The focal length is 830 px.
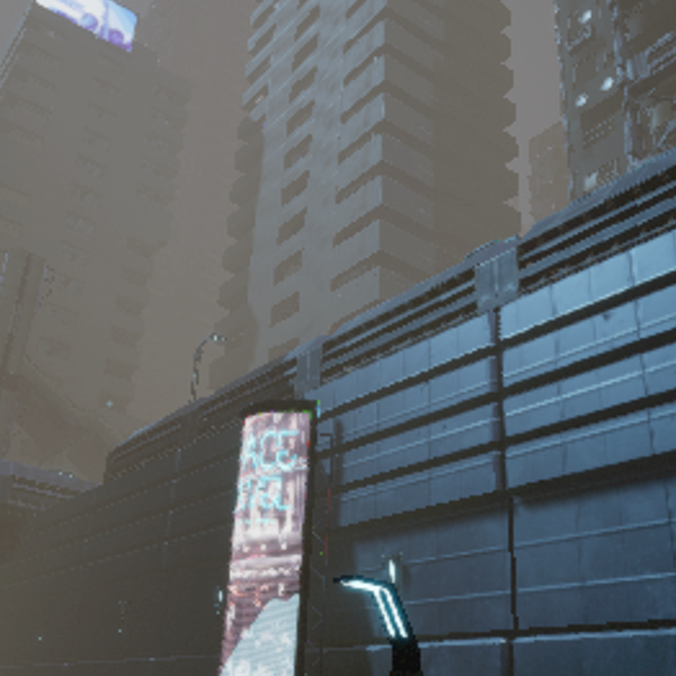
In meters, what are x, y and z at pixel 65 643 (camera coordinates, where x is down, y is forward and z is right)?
(10.38, 26.76, -9.28)

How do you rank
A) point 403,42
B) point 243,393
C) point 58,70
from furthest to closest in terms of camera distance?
point 58,70 > point 403,42 > point 243,393

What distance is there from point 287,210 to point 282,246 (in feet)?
8.83

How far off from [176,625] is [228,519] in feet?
11.3

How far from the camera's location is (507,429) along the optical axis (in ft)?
48.5

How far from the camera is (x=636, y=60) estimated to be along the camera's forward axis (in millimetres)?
31771

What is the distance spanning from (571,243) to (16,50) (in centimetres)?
7062

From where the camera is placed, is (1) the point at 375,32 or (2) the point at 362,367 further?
(1) the point at 375,32

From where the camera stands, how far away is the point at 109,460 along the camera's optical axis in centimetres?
2910

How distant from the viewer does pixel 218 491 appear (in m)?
21.9

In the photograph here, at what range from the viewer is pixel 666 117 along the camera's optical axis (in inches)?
1232

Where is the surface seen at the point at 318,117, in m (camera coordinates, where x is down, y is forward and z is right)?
(-14.50, 55.36, -1.56)

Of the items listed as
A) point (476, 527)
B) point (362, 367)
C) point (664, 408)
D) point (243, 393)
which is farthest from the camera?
point (243, 393)

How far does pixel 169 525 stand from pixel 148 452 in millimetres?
3979

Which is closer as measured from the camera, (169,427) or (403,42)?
(169,427)

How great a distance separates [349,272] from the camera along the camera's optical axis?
47072mm

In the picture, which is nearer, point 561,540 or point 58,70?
point 561,540

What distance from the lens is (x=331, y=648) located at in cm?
1643

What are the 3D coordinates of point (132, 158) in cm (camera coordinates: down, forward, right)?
(-1654, 7553, -1928)

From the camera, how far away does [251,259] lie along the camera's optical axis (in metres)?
56.4

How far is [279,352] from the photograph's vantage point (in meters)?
50.5

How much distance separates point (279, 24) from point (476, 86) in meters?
18.0

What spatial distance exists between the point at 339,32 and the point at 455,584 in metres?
49.1
